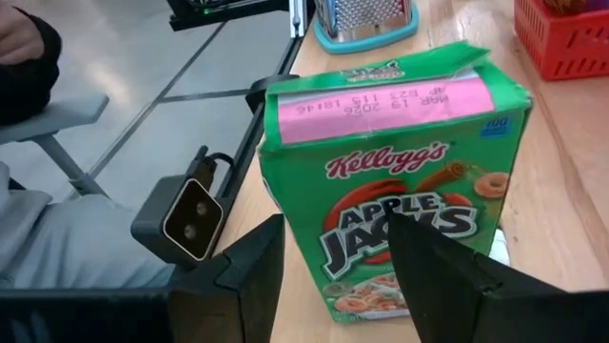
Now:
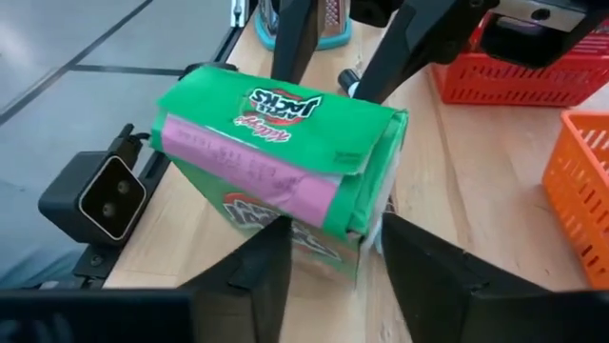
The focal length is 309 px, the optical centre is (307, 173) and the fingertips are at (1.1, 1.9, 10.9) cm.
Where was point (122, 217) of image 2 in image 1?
[202, 239]
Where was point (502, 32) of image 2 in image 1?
out of view
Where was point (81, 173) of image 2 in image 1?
[164, 198]
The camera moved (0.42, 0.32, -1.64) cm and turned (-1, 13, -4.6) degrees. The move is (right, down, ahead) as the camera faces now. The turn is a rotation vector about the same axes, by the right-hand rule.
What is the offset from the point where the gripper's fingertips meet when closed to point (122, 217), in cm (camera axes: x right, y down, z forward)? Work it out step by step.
Match in image 1: (202, 239)
Lens distortion: small, but there's too little parallax to triangulate reliably
Estimated depth ≈ 20.3 cm
Right of the camera = (x - centre x) * depth / focal length = (122 - 307) * 20.3 / 309 = -12.2 cm
Down from the camera = (y - centre y) * depth / focal length = (217 - 173) * 20.3 / 309 = 2.9 cm
Offset = (right, down, depth) - fingertips = (-12.2, 2.9, 20.3) - (1.1, 1.9, 10.9) = (-13.3, 1.0, 9.4) cm
Between the fingers? no
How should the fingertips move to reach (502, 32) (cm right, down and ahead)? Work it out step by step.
Match in image 1: out of view, so can't triangulate
Estimated depth ≈ 15.3 cm
Right of the camera ≈ 9.8 cm
Down from the camera ≈ -7.1 cm
Offset = (right, down, depth) - fingertips = (9.8, -7.1, 15.3) - (1.1, 1.9, 10.9) = (8.7, -9.0, 4.4) cm
Between the fingers? no
